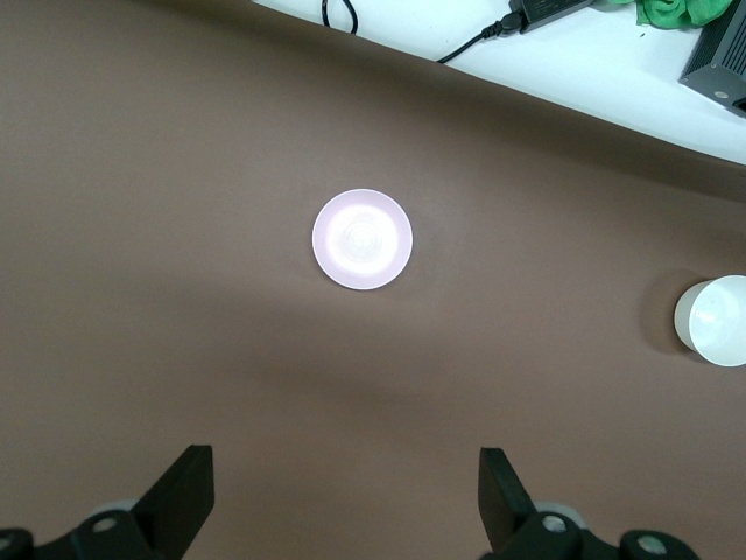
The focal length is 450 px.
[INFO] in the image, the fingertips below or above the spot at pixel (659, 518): above
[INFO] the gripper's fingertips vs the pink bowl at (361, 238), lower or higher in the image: lower
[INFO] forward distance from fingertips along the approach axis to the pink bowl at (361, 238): 421 millimeters
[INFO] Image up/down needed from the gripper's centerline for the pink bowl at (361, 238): up
